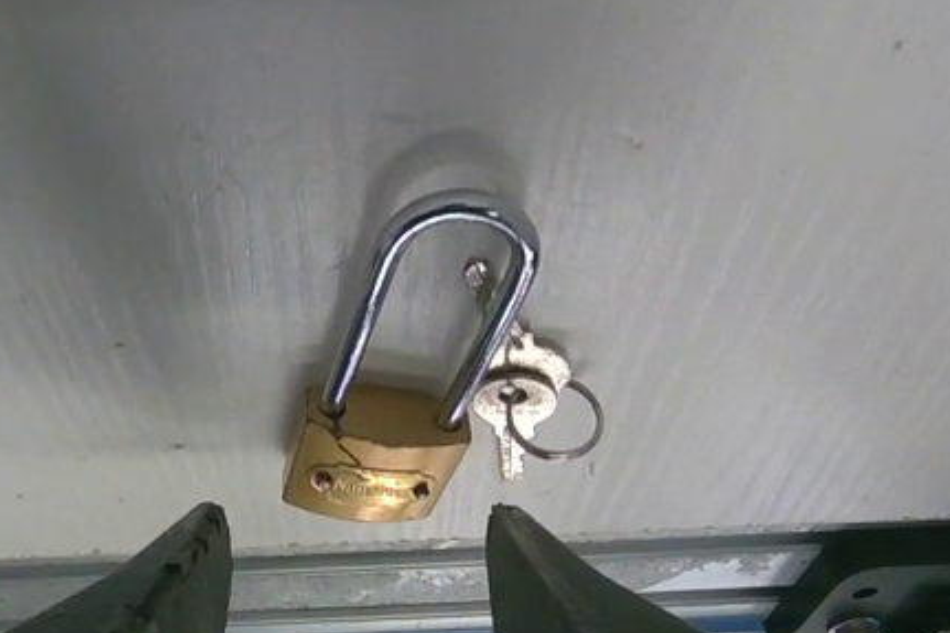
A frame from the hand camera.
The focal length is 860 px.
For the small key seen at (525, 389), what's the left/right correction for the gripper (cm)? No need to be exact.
Best guess: 3cm to the right.
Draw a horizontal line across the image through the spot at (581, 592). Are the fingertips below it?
No.
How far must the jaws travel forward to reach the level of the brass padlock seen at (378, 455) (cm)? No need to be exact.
About 1cm.
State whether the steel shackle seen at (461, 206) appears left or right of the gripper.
Confirmed: right.
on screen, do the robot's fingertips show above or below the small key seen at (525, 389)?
The robot's fingertips appear below the small key seen at (525, 389) in the image.
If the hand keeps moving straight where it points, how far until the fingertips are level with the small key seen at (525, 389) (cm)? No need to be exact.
2cm or so.
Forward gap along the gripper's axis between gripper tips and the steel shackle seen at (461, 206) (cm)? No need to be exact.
That'd be 2cm.
